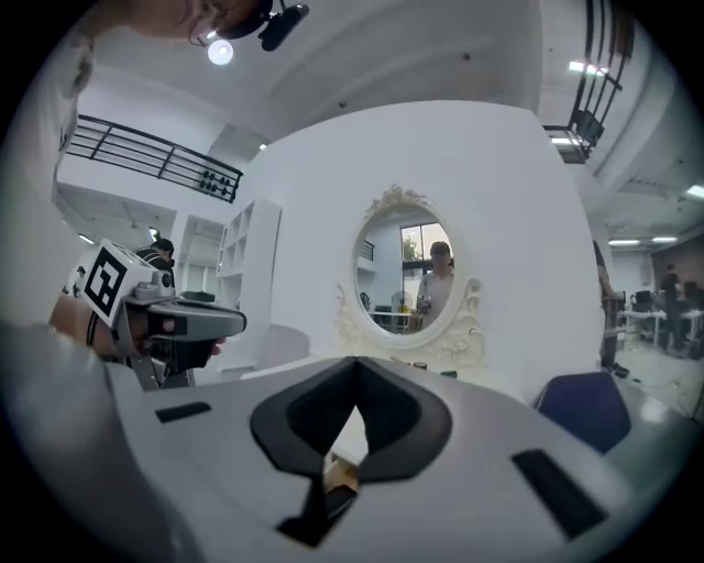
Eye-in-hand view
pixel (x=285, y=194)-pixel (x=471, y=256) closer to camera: pixel (x=471, y=256)
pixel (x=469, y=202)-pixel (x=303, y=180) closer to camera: pixel (x=469, y=202)
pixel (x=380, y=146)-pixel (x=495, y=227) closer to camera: pixel (x=495, y=227)
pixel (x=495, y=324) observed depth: 457 millimetres
